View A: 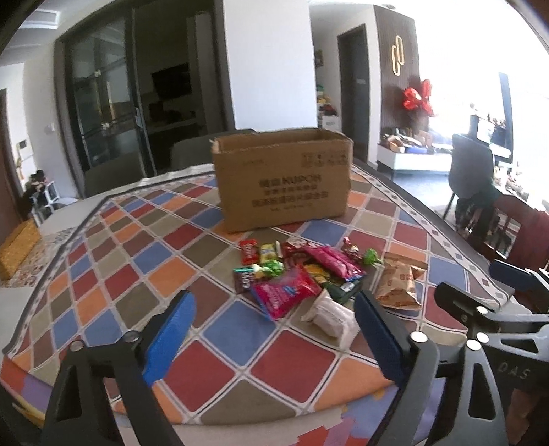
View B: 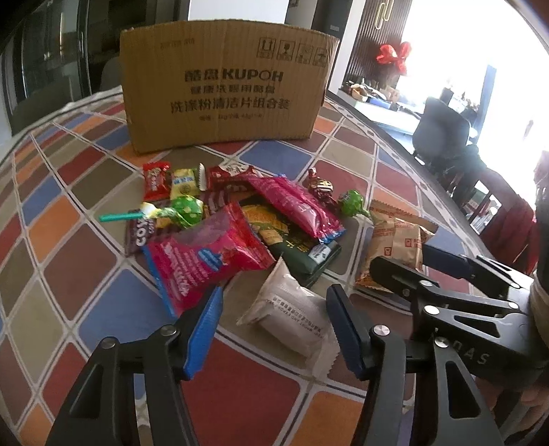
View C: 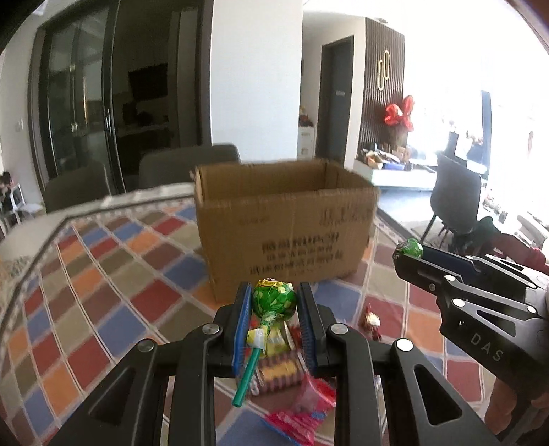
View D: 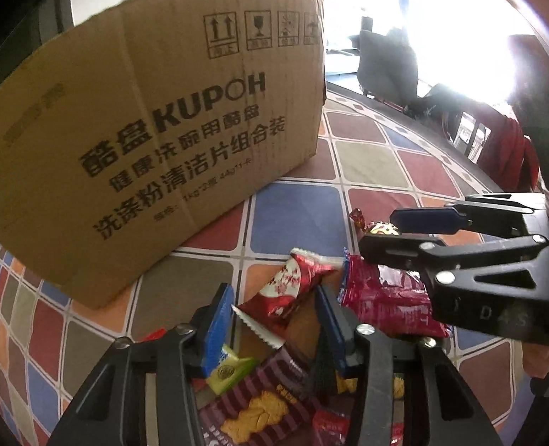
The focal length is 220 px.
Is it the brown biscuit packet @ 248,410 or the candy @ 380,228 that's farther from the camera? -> The candy
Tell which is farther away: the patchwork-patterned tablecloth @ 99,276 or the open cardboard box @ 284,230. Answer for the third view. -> The patchwork-patterned tablecloth
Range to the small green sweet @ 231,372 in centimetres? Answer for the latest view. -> 9.1 centimetres
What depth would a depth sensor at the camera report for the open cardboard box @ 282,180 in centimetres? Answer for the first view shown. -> 35.1 centimetres
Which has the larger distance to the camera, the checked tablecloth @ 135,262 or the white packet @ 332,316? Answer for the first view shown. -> The checked tablecloth
